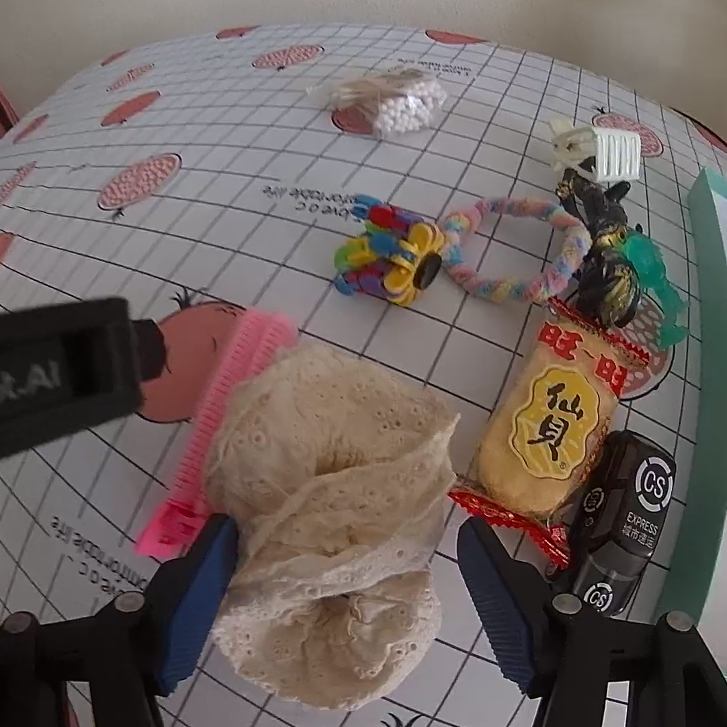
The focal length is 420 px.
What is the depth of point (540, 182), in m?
0.197
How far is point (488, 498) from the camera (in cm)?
12.9
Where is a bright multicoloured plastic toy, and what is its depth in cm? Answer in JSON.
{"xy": [394, 260], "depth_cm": 14.8}
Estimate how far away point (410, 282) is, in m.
0.159
